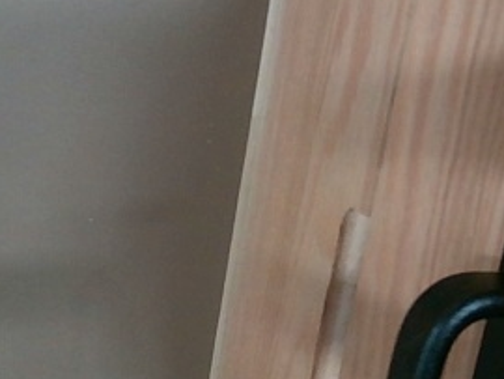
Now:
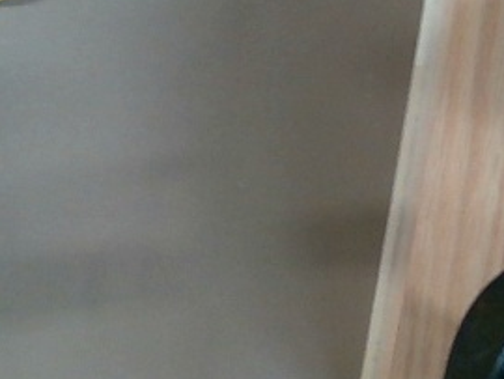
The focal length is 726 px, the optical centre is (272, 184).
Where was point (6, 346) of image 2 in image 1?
out of view
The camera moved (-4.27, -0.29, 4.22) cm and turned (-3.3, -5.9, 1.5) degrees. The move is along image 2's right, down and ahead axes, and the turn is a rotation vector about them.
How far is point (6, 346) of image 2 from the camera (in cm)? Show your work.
Same point in image 1: out of view, so can't triangulate
Depth by eye ≈ 36.7 cm
